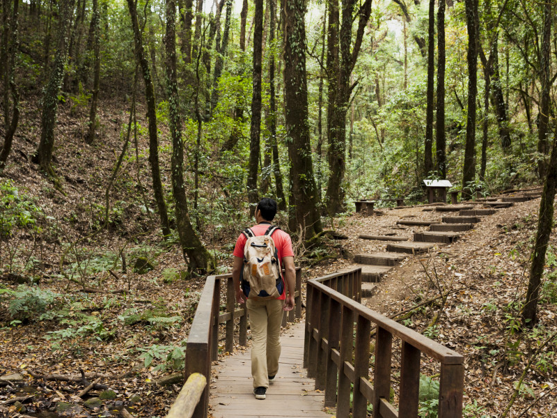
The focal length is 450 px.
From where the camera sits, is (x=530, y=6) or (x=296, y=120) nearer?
(x=296, y=120)

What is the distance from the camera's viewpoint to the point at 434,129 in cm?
2553

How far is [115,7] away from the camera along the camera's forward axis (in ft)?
90.5

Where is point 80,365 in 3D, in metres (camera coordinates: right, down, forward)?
(-3.02, 2.38, 6.81)

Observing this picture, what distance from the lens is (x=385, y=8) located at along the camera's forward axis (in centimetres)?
3633

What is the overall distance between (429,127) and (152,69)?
1546 cm

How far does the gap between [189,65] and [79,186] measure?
310 inches

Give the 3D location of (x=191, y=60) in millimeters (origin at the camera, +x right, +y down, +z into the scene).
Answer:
(-4943, -8471, 25564)

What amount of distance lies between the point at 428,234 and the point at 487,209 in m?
3.04

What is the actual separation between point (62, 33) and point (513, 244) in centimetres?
1612

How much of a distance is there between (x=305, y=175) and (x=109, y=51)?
62.0 ft

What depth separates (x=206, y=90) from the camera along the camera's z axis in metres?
24.6

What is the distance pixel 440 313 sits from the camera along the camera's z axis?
7.53 metres

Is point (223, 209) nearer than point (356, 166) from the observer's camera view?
Yes

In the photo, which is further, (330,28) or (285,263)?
(330,28)

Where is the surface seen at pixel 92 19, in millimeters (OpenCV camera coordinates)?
(-9009, -9176, 21716)

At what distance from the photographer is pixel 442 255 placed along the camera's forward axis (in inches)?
393

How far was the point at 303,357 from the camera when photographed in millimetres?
6146

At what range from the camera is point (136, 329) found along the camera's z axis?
8.49 m

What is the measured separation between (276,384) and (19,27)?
2630 cm

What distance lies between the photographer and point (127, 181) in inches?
768

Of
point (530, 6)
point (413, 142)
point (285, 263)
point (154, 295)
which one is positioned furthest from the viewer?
point (413, 142)

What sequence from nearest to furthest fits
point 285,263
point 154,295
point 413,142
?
point 285,263 → point 154,295 → point 413,142
